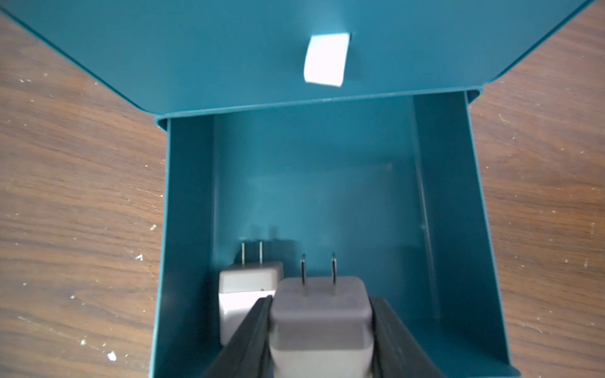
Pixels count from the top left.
range to the surface at x=152, y=275 (meters): 0.169
distance the surface at x=220, y=196 to the surface at x=59, y=240 (meters): 0.132
depth of the surface at x=503, y=61 (meters): 0.100
the surface at x=389, y=80 depth (meters): 0.107
measured depth of the surface at x=220, y=196 (meters): 0.182
depth of the surface at x=231, y=249 (meters): 0.174
the surface at x=59, y=240 or the surface at x=269, y=96 in front: surface at x=269, y=96
the surface at x=231, y=249–the surface at x=269, y=96 distance (meters): 0.119
